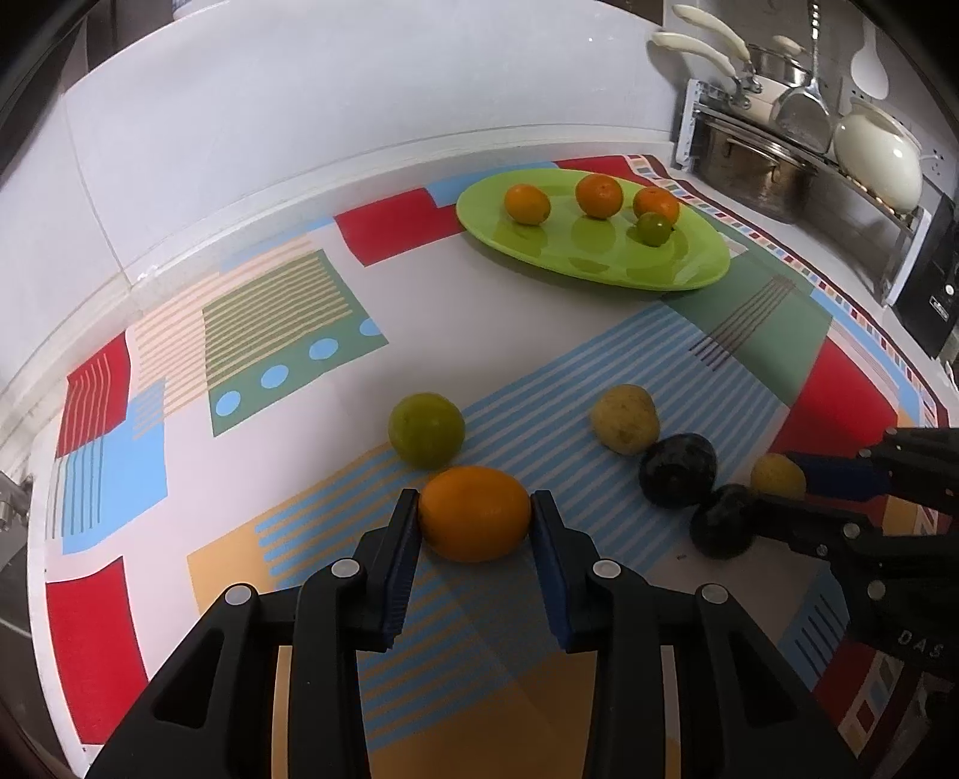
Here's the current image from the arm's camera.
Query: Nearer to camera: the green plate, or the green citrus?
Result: The green citrus.
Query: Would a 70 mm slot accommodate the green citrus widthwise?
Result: Yes.
